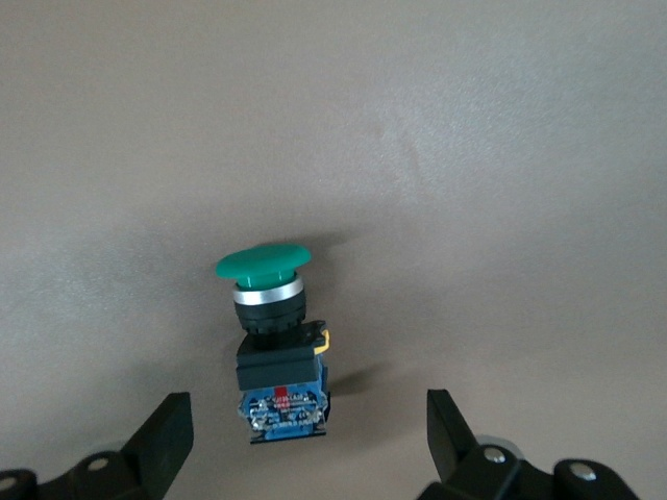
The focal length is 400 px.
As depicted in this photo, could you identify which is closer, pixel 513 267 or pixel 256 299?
pixel 256 299

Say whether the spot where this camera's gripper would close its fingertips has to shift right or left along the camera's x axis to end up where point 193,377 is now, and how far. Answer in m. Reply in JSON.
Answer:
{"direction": "left", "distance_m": 0.058}

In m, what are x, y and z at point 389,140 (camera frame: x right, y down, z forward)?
(0.024, -0.050, 0.181)

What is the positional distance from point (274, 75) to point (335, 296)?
103 mm

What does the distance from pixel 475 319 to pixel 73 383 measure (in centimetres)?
19.6

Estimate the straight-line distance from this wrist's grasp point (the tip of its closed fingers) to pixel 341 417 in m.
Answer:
0.042

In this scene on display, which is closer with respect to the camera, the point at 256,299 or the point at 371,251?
the point at 256,299

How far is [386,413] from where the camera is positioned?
19.7 centimetres

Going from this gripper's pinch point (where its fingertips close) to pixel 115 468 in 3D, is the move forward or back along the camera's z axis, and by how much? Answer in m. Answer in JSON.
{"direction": "back", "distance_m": 0.062}

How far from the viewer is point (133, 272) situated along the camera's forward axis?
187 mm

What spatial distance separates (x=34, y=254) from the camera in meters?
0.186

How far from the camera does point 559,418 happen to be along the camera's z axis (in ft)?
0.647

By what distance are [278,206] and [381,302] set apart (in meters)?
0.065

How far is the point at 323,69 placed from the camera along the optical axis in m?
0.177

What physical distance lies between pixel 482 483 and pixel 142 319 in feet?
0.527

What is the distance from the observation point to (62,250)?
0.186m

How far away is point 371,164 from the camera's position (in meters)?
0.182

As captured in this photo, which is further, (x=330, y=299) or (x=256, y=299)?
(x=330, y=299)

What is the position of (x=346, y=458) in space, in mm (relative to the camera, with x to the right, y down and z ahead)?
(5, 103, 200)

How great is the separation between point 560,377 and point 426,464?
0.078 metres

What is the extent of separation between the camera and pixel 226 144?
0.180m

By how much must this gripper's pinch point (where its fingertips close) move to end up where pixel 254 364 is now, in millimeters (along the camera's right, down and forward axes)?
(-23, -13, 3)

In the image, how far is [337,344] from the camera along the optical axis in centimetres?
19.3

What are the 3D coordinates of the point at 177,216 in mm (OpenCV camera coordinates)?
(-73, -16, 184)
